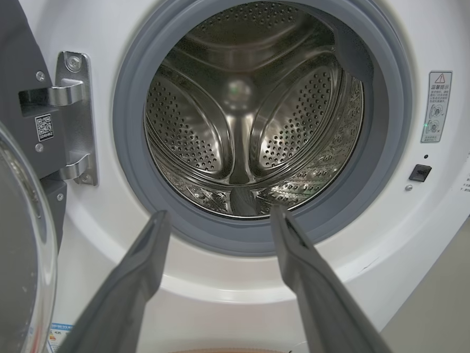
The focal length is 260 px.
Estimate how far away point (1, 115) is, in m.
0.163
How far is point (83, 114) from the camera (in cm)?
24.6
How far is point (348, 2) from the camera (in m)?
0.217
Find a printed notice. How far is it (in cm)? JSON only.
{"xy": [438, 77], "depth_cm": 25.6}
